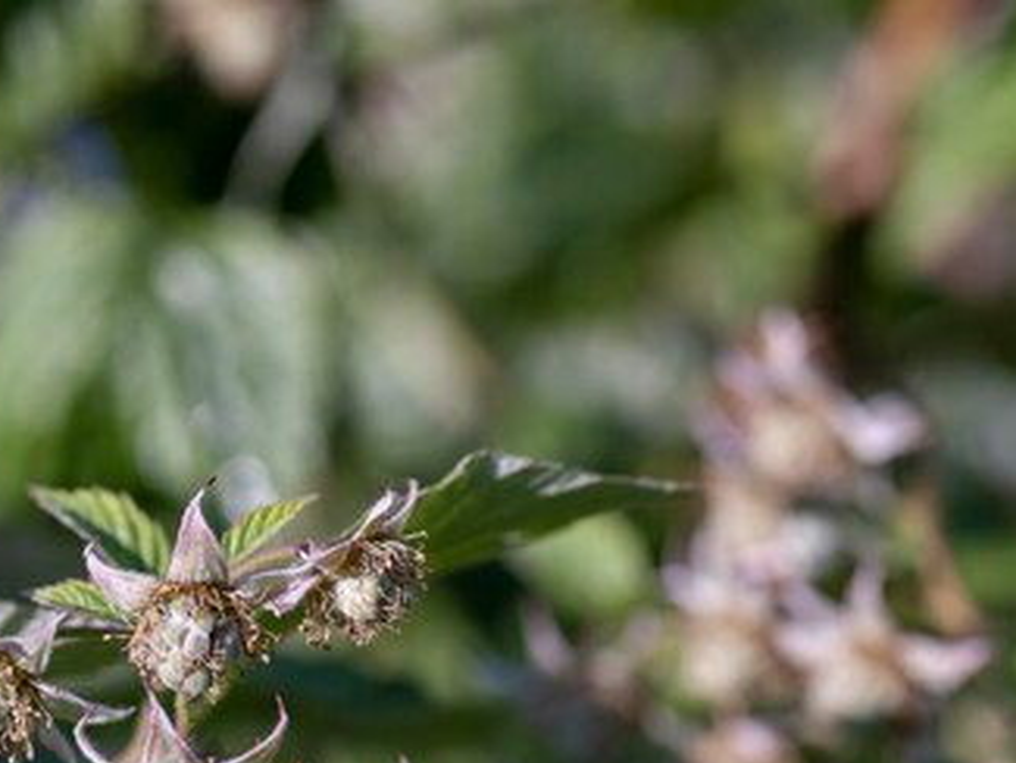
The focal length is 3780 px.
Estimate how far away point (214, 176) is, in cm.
45.0
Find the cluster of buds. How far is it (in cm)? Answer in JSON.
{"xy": [195, 670], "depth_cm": 26.5}
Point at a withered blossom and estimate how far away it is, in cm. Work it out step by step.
Position in the image: (798, 417)
Edge pixels: (717, 383), (895, 458)
Apparent span = sqrt((895 - 717)^2 + (458 - 383)^2) = 193 px
Physical span: about 1.9 cm
Distance = focal length * physical span / apparent span = 3780 * 1.9 / 193 = 37.2 cm
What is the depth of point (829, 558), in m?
0.372
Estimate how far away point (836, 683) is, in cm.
35.6
